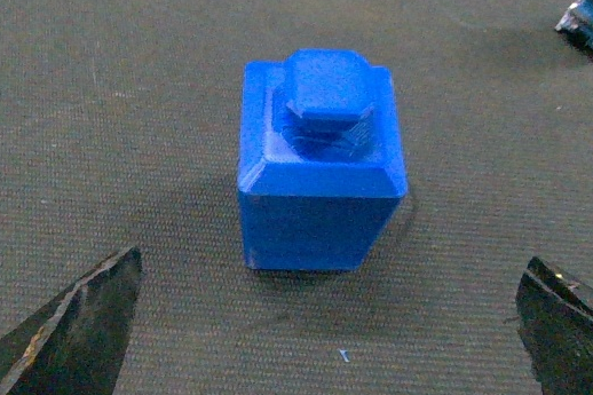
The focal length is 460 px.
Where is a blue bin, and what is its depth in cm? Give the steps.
Pixel: (321, 162)
Endpoints: (240, 158), (403, 161)
Apparent size = √((403 − 240)² + (161 − 158)²) = 163 px
Actual size ≈ 4.5 cm
Depth = focal length × actual size ÷ apparent size = 460 × 4.5 ÷ 163 = 12.7 cm
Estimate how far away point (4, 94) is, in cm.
21.9
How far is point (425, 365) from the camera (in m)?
0.17
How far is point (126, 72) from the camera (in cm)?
23.1
